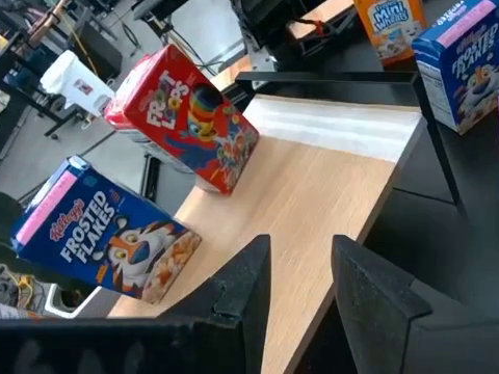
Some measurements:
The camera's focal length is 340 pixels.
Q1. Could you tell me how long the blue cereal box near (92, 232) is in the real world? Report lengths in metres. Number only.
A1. 0.125

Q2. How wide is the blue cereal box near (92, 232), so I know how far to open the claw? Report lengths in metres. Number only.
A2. 0.073

